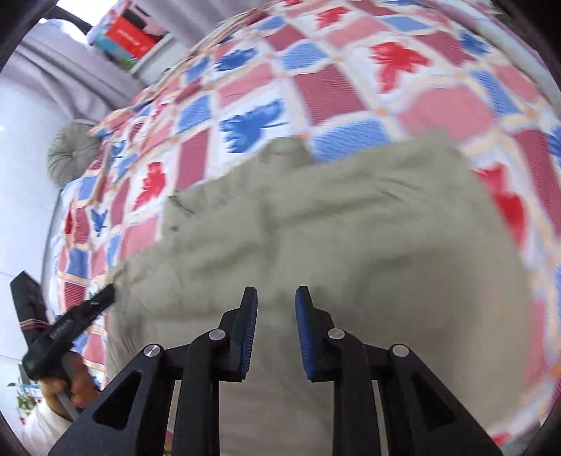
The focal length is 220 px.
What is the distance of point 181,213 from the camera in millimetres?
293

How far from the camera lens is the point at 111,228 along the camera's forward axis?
483 millimetres

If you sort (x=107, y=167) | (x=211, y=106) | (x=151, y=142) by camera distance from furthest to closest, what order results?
(x=107, y=167) → (x=151, y=142) → (x=211, y=106)

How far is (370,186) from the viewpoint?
175mm

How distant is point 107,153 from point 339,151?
2.804 feet

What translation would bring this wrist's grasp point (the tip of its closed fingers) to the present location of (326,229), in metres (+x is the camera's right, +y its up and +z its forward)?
(0.047, 0.046, 0.066)

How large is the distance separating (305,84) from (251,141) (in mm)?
148

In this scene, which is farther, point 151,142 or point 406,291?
point 151,142

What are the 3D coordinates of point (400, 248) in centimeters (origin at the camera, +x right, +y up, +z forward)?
(10.2, -0.7, 15.5)

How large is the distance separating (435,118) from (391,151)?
103mm

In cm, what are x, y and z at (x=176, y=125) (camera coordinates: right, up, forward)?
(-25.2, 29.2, 45.3)

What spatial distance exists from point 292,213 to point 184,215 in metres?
0.166

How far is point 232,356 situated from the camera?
0.225ft

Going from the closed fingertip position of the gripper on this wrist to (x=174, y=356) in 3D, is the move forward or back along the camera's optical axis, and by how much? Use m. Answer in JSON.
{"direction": "back", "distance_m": 0.063}

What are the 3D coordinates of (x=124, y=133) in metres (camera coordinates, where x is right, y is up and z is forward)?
(-0.583, 0.413, 0.608)

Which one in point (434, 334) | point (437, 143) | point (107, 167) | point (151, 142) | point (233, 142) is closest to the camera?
point (434, 334)

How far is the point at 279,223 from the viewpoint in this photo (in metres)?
0.217

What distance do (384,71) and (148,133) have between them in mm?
609

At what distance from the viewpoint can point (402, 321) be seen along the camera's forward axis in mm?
136

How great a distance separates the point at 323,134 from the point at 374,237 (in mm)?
165

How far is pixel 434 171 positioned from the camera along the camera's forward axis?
150 mm

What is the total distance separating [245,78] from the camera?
1.257 ft

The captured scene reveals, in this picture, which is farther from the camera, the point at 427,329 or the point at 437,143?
the point at 437,143

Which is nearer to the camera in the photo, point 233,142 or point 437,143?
point 437,143

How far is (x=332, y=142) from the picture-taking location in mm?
247

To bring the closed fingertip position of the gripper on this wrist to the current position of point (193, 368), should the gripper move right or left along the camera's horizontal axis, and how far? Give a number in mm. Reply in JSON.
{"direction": "left", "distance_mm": 27}

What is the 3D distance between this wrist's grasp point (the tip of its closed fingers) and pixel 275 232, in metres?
0.100
